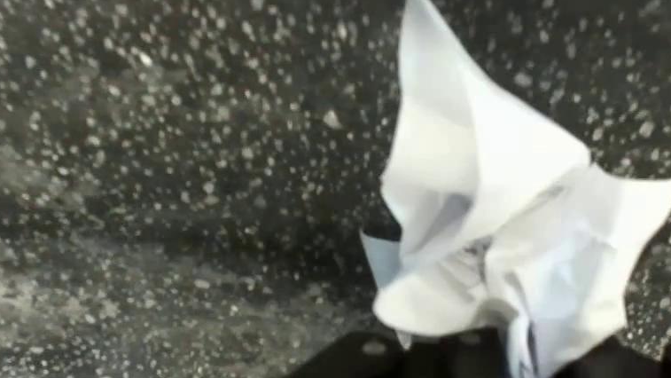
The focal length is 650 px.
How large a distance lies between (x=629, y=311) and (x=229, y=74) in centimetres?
12.4

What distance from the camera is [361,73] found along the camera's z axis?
0.15 m

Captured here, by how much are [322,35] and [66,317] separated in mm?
120

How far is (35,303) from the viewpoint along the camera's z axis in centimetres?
19.8

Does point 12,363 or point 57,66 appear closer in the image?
point 57,66

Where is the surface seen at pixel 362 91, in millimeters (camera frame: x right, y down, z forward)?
(6, -22, 149)

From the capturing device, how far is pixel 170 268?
0.18 m

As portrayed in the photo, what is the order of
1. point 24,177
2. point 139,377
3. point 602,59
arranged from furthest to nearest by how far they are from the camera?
point 139,377
point 24,177
point 602,59

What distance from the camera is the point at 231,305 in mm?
191

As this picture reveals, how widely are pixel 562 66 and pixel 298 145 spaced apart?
0.06m

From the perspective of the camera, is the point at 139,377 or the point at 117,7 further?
the point at 139,377

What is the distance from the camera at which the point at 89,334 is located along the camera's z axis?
20.3cm

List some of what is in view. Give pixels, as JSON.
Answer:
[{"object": "crumpled white tissue", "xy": [492, 243]}]

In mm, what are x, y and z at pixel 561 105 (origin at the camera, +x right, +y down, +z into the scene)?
(51, -19, 145)

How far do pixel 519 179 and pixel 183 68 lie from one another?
0.260ft

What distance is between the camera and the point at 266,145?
0.16m

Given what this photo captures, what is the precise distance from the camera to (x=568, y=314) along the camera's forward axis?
118 millimetres

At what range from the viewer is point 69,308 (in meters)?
0.20
